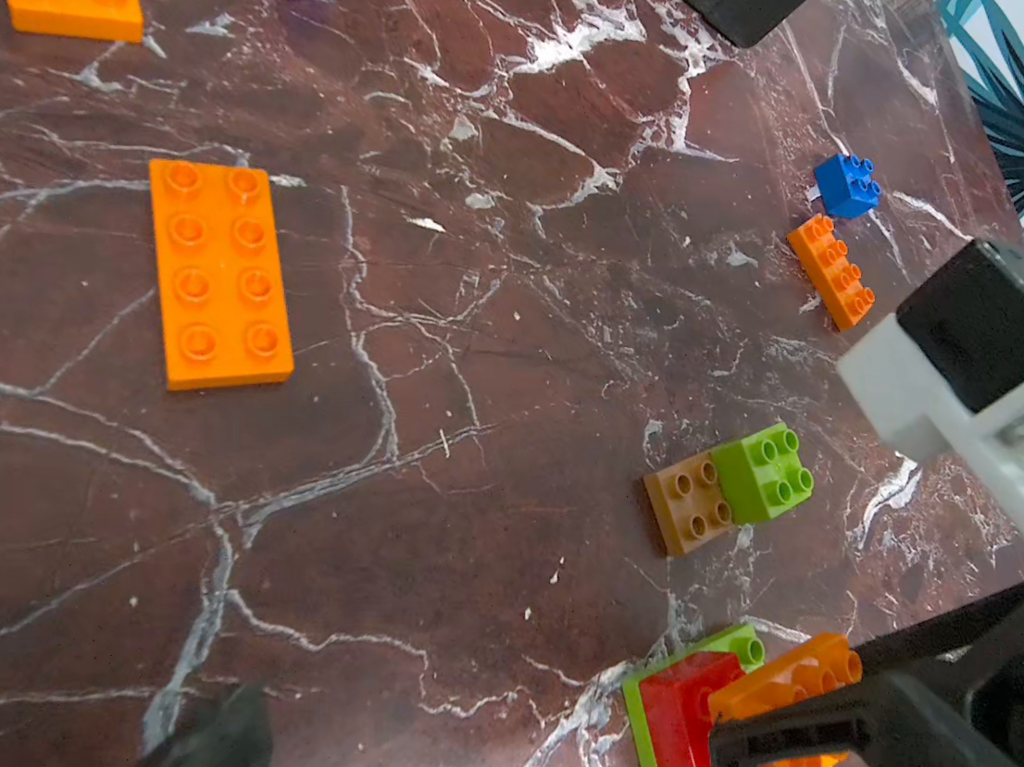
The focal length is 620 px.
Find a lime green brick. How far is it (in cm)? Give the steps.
Pixel: (768, 484)
Edge pixels: (723, 491), (799, 461)
Span in the image = √((799 - 723)² + (491 - 461)²) = 82 px
True span ≈ 3.6 cm
Distance from the camera = focal length × true span / span in the image = 620 × 3.6 / 82 = 27.2 cm
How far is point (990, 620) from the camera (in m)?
0.182
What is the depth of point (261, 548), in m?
0.174
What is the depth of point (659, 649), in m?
0.236
